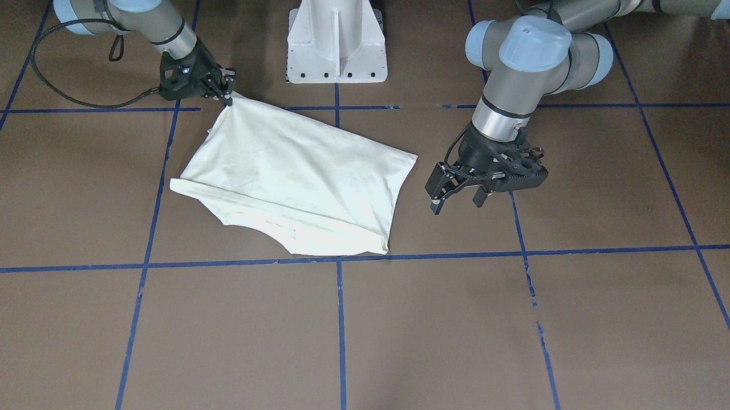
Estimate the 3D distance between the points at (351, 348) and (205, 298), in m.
0.308
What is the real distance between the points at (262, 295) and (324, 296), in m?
0.124
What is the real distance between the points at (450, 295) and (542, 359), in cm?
20.9
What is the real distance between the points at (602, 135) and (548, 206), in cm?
27.5
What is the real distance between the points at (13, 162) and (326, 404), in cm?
87.5
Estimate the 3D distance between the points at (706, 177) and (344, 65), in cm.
94.2
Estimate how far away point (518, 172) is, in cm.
53.4
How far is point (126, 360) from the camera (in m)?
0.733
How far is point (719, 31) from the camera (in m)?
1.188
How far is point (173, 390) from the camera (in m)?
0.718
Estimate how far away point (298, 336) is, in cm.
76.8
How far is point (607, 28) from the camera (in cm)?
117.3
